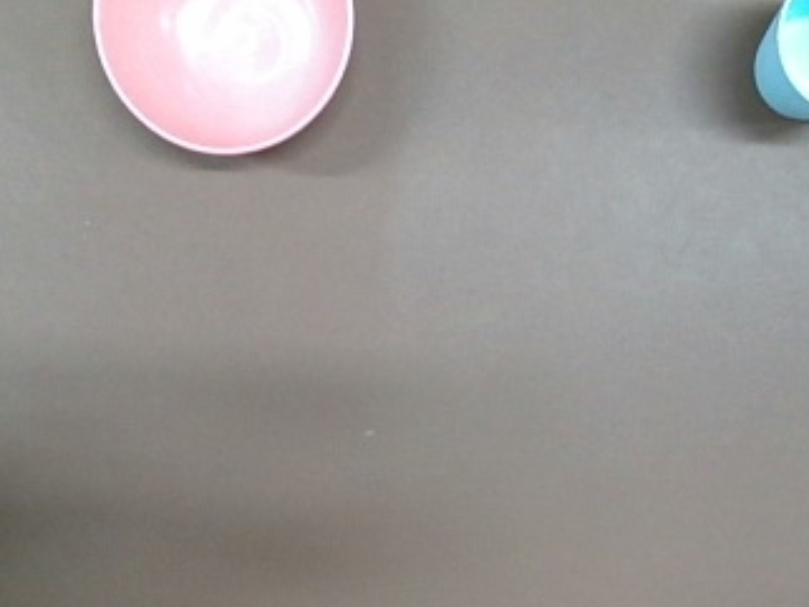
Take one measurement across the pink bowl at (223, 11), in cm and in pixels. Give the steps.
Real size ≈ 13.2 cm
Edges: (94, 15), (351, 15)
Apparent size = 351 - 94 = 257 px
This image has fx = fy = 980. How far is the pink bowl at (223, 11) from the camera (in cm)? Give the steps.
Distance = focal length × real size / apparent size = 980 × 13.2 / 257 = 50.3 cm
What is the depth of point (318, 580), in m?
0.59
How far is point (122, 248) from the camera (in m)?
0.56
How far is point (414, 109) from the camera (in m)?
0.54
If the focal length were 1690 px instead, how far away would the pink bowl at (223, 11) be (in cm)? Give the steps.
Distance = focal length × real size / apparent size = 1690 × 13.2 / 257 = 86.8 cm
